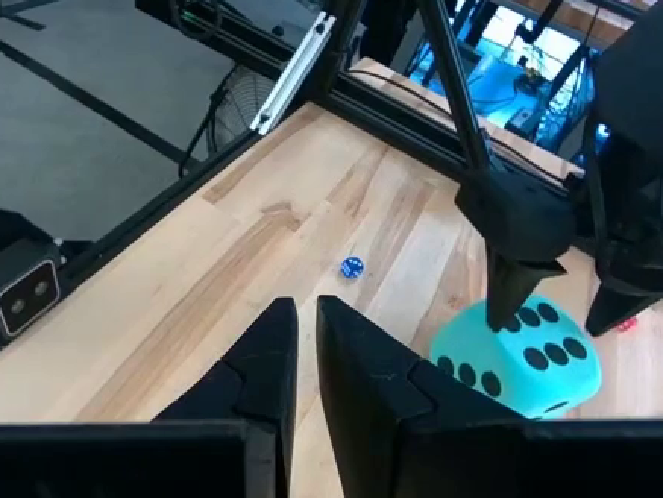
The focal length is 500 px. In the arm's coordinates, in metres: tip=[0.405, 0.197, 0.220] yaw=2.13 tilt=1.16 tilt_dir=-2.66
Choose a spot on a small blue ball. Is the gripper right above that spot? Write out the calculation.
Small blue ball: at (354, 266)
Where the gripper would land: below the picture
Error right in the picture: about 0.106 m
Error up in the picture: about 0.229 m
Picture right, in the arm's axes = (cos(yaw), sin(yaw)) = (cos(2.13), sin(2.13)) = (-0.531, 0.848)
Picture up, in the arm's axes = (-sin(yaw), cos(yaw)) = (-0.848, -0.531)
Move = error right * picture right + error up * picture up = 0.106 * (-0.531, 0.848) + 0.229 * (-0.848, -0.531) = (-0.250, -0.032) m
Goal = tip + move = (0.405, 0.197) + (-0.250, -0.032) = (0.155, 0.165) m
Distance to move = sqrt((-0.250)^2 + (-0.032)^2) = 0.252 m
Lined up (within 0.02 m)? 0.252 >= 0.02, so no
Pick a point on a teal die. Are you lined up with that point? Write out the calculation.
Teal die: at (530, 365)
Where the gripper would land: below the picture
Error right in the picture: about 0.189 m
Error up in the picture: about 0.104 m
Picture right, in the arm's axes = (cos(yaw), sin(yaw)) = (cos(2.13), sin(2.13)) = (-0.531, 0.848)
Picture up, in the arm's axes = (-sin(yaw), cos(yaw)) = (-0.848, -0.531)
Move = error right * picture right + error up * picture up = 0.189 * (-0.531, 0.848) + 0.104 * (-0.848, -0.531) = (-0.189, 0.105) m
Goal = tip + move = (0.405, 0.197) + (-0.189, 0.105) = (0.216, 0.302) m
Distance to move = sqrt((-0.189)^2 + 0.105^2) = 0.216 m
Lined up (within 0.02 m)? 0.216 >= 0.02, so no
